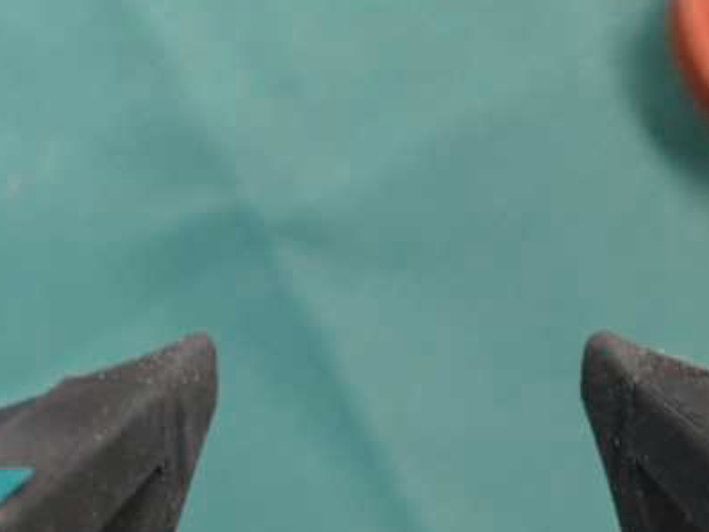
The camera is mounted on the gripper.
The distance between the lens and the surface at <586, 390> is 161 millimetres.
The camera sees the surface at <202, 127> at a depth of 259 millimetres.
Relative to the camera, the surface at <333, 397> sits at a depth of 247 millimetres.
